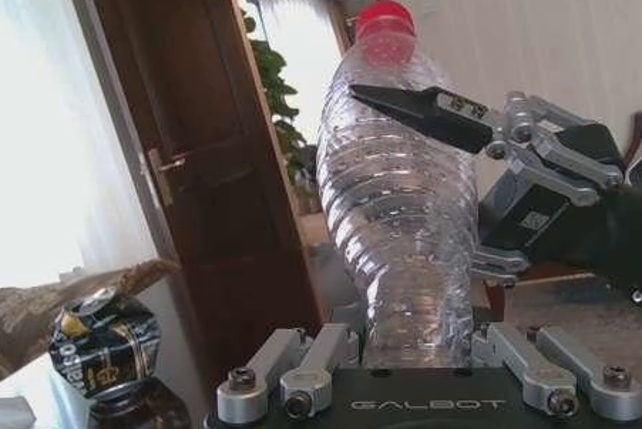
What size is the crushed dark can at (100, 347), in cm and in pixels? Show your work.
True size ≈ 9.9 cm
Endpoints: (67, 381), (143, 306)
Size in pixels = √((143 - 67)² + (381 - 306)²) = 107 px
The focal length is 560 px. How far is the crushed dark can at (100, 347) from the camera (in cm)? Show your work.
Depth = focal length · true size / size in pixels = 560 · 9.9 / 107 = 51.8 cm
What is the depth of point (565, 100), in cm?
250.2
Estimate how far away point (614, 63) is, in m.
2.41
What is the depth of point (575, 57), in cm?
244.4
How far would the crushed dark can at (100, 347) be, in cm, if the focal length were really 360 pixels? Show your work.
Depth = focal length · true size / size in pixels = 360 · 9.9 / 107 = 33.3 cm
